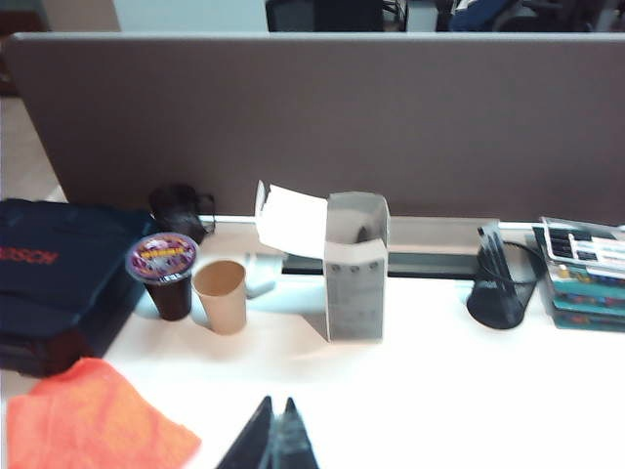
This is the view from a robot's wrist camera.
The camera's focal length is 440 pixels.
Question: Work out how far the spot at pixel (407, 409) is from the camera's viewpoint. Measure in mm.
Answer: 556 mm

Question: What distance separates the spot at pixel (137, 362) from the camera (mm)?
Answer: 619 mm

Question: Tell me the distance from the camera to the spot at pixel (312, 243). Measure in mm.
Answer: 548 mm

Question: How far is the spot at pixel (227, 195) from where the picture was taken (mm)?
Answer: 815 mm

